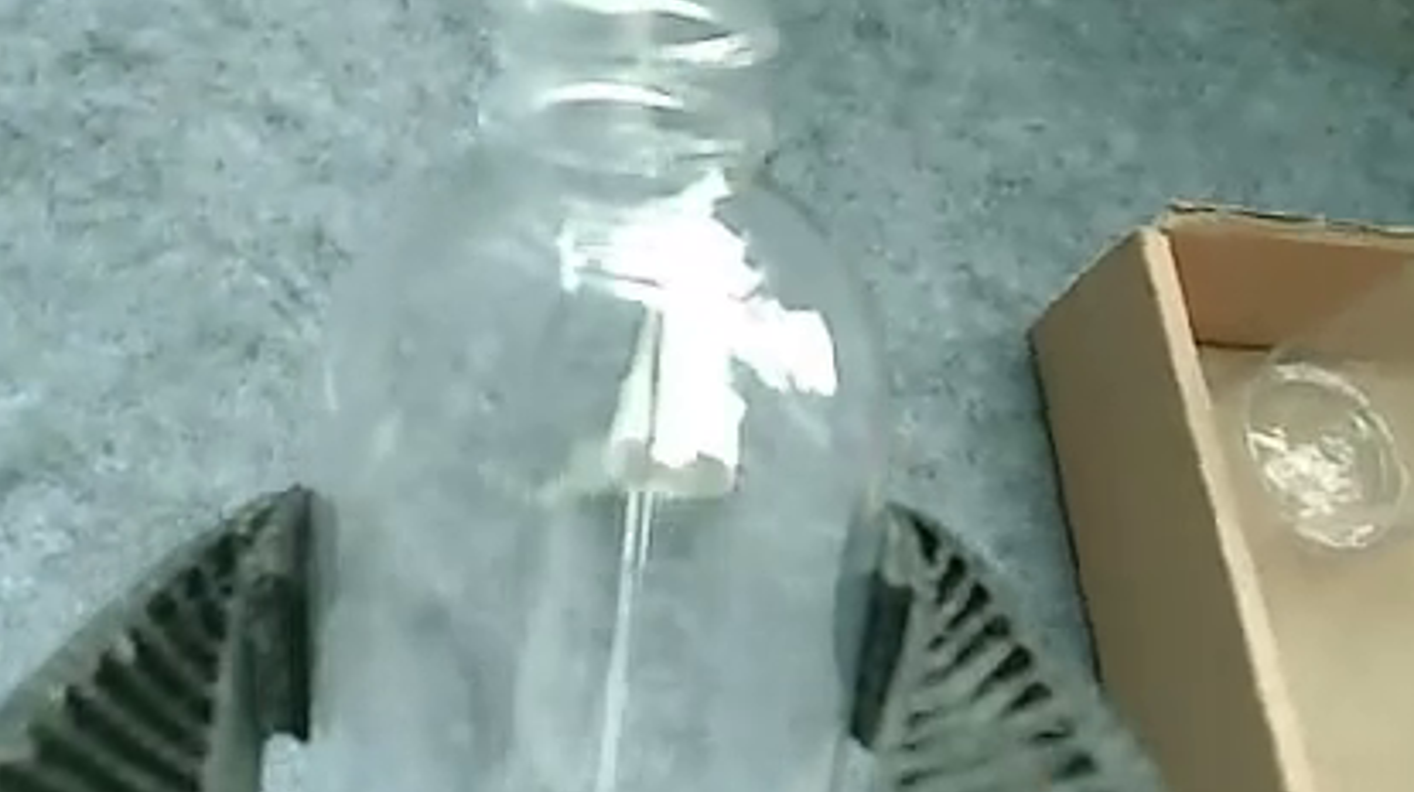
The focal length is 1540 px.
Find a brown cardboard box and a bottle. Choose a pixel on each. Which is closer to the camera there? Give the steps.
Brown cardboard box: at (1350, 715), depth ≈ 27.3 cm
Bottle: at (609, 401), depth ≈ 10.7 cm
Compare the depths: 10.7 < 27.3
Closer: bottle
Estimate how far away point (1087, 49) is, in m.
0.334
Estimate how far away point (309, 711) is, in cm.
11.8
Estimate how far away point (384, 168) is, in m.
0.275
